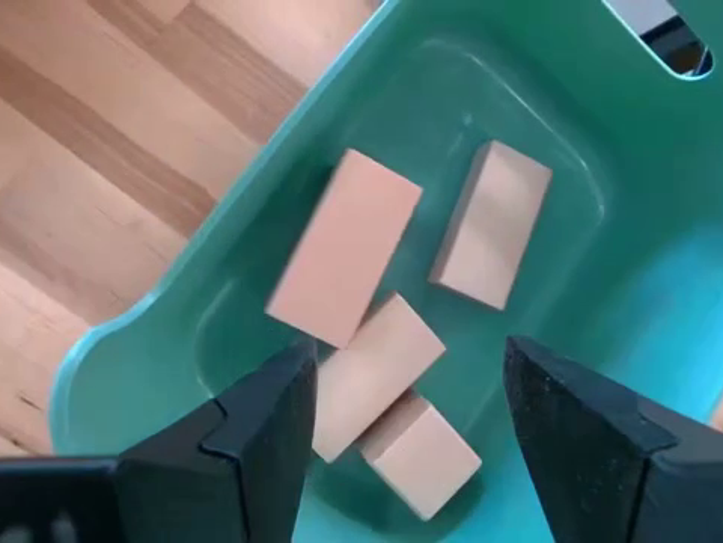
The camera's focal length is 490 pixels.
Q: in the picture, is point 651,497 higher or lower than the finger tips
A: In the picture, point 651,497 appears lower than the finger tips.
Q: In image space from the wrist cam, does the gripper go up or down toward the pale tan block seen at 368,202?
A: Up, as the camera sees it.
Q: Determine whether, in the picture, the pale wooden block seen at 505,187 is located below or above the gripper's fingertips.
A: In the picture, the pale wooden block seen at 505,187 is above the gripper's fingertips.
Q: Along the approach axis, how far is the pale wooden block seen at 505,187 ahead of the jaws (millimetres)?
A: 96 mm more.
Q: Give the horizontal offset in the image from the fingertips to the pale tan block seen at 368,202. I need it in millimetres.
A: Maybe 11 mm to the left.
